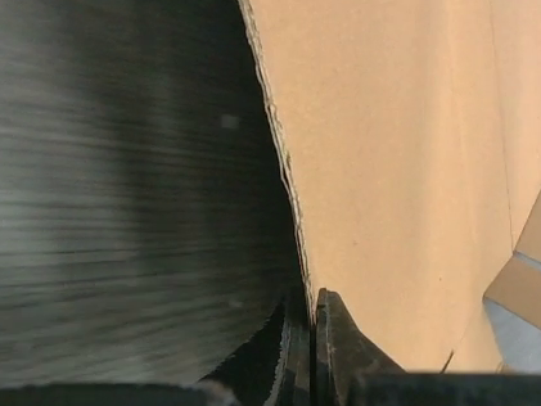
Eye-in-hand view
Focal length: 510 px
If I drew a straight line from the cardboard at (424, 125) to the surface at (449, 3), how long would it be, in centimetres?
Roughly 7.8cm.
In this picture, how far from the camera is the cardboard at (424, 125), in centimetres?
Roughly 26.3cm.
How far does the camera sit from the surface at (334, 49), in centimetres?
Roughly 20.0cm.
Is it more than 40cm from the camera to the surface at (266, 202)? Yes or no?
No.
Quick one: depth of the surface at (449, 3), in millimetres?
Roughly 284mm.
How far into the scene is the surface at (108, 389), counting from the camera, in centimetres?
Roughly 3.4cm.
